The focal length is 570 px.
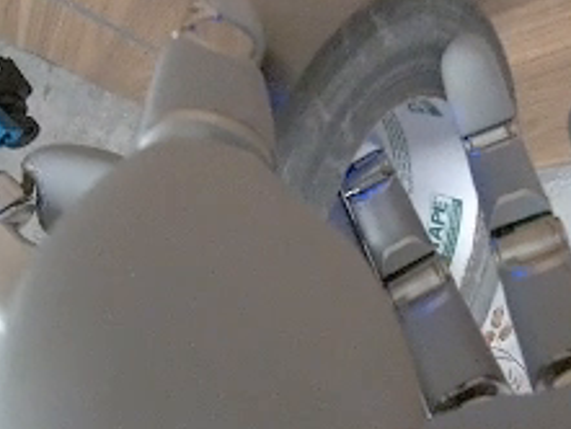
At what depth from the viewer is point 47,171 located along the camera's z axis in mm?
256

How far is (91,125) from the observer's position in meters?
0.851

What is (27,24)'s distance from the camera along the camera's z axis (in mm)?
729

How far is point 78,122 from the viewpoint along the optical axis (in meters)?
0.845

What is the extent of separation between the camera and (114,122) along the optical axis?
0.864 m
